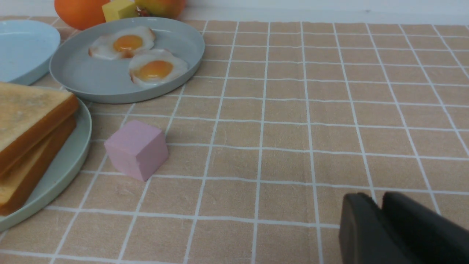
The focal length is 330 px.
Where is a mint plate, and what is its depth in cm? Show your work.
Location: (69, 161)
Endpoints: (20, 222), (91, 118)
Size in the image = sqrt((91 - 20)**2 + (222 - 118)**2) = 126 px
Actual size ~ 10.7 cm
Depth = focal length * actual size / size in the image = 330 * 10.7 / 126 = 28.0 cm
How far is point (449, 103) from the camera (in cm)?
36.1
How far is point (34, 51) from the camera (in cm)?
45.3
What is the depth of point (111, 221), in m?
0.263
